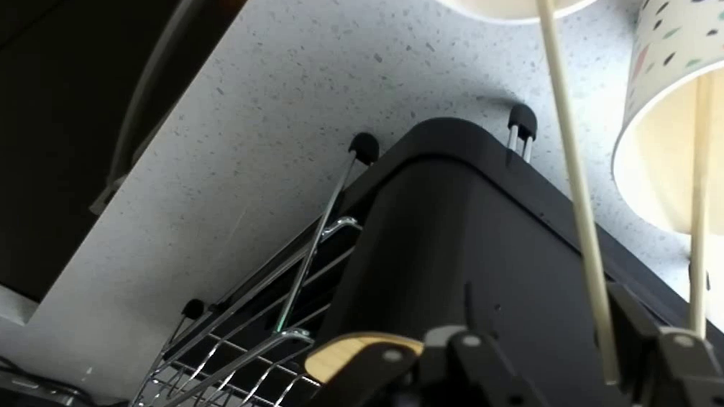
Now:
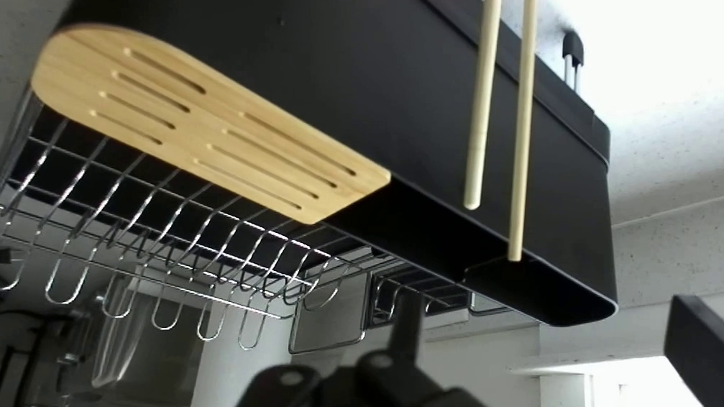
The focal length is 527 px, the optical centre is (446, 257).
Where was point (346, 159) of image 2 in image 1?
out of view
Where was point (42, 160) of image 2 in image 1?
[212, 352]
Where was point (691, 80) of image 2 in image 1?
out of view
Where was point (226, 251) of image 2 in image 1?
out of view
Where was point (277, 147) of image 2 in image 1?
out of view
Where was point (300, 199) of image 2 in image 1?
out of view
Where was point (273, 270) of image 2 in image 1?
out of view
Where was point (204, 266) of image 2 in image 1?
out of view
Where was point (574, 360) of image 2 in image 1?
out of view
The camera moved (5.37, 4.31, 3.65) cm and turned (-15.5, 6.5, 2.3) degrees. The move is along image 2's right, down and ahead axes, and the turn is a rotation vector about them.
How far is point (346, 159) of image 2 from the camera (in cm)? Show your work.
Same point in image 1: out of view, so can't triangulate
Estimated depth ~ 19.2 cm
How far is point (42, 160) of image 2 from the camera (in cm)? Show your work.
Same point in image 1: (212, 352)
Lens distortion: small
Without the rotation = (212, 352) rotated by (15.5, -6.5, -2.3) degrees = (142, 220)
Disparity in x = 142 - 42 = 100 px
Pixels from centre = 142 - 446 = -304 px
Depth = (focal length * move right - pixels from centre * move ahead) / disparity = (527 * 5.37 - (-304) * 3.65) / 100 = (2829.99 - (-1109.6)) / 100 = 3939.59 / 100 = 39.4 cm
